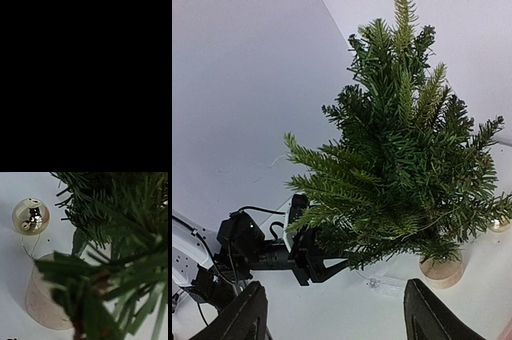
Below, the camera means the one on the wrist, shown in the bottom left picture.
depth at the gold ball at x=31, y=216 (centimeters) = 32
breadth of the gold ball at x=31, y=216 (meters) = 0.06
